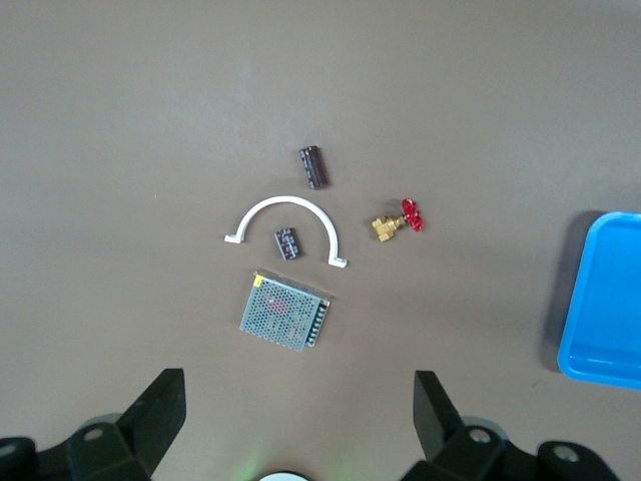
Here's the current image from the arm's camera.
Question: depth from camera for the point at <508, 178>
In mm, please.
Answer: 587

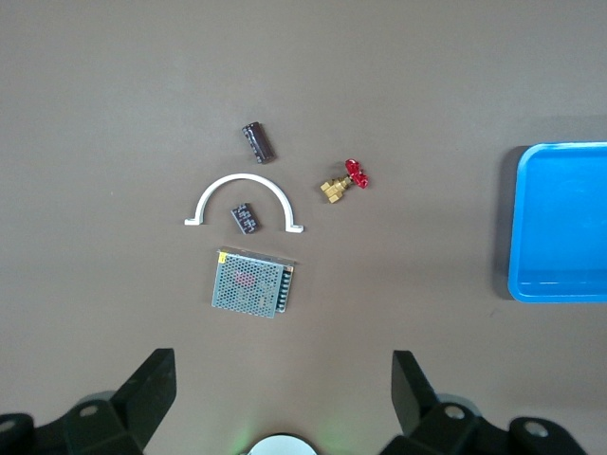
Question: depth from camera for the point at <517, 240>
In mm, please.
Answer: 593

